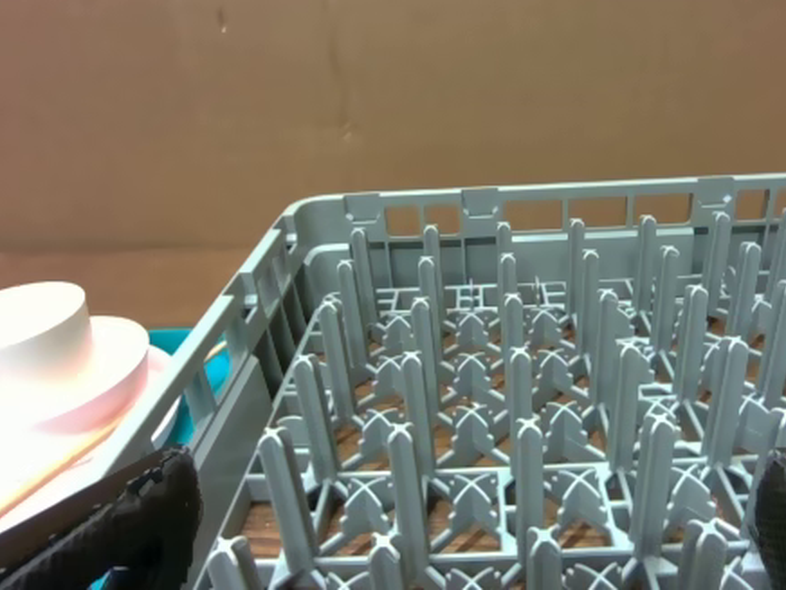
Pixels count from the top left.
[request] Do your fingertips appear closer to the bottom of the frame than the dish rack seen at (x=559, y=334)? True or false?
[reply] True.
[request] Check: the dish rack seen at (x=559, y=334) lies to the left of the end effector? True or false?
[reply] False.
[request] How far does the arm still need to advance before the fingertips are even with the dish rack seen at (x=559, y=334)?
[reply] 11.7 in.
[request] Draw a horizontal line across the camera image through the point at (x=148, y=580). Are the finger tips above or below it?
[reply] Above.
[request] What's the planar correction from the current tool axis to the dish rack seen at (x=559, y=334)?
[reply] 2.3 in to the right; 6.1 in down.
